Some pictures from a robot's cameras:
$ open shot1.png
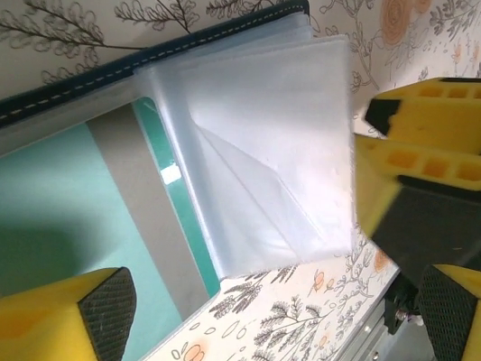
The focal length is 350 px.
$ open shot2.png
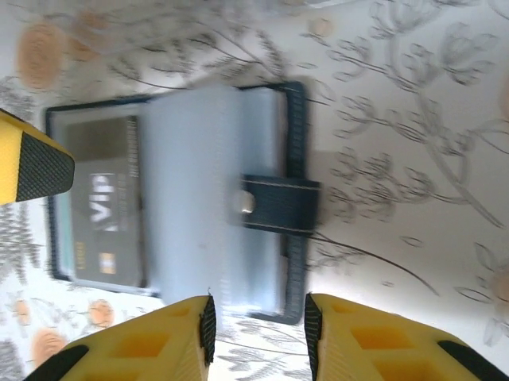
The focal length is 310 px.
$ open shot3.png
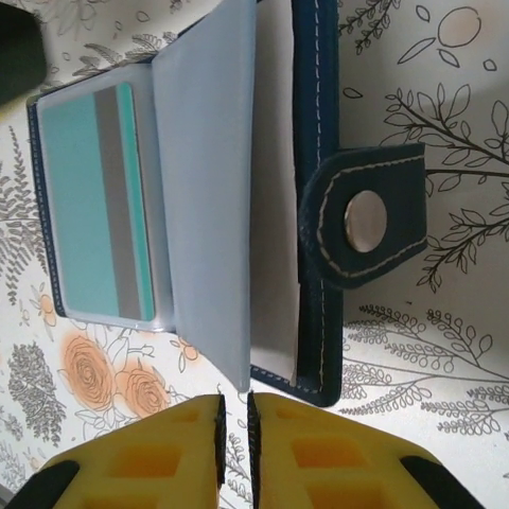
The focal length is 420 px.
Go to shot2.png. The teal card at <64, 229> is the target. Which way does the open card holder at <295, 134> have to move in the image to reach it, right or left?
Left
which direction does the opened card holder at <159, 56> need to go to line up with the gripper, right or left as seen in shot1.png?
Right
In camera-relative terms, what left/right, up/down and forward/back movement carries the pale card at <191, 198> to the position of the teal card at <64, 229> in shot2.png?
Left by 0.080 m, down by 0.019 m, forward by 0.035 m
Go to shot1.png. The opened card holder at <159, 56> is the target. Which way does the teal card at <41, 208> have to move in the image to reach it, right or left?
Right
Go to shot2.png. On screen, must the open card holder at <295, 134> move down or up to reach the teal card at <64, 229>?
Down
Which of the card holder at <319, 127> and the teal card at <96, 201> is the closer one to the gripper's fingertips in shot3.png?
The card holder
